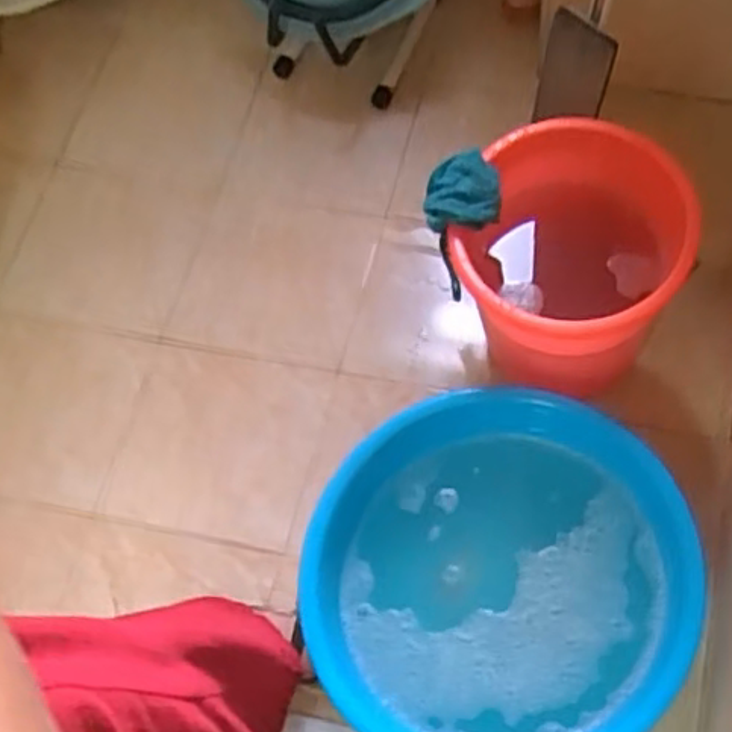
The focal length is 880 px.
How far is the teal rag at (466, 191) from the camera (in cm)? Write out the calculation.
Edges: (465, 149), (466, 227)
Actual span ≈ 10.0 cm
Span in pixels = √((466 - 465)² + (227 - 149)²) = 78 px
Depth = focal length · actual span / span in pixels = 880 · 10.0 / 78 = 112.8 cm
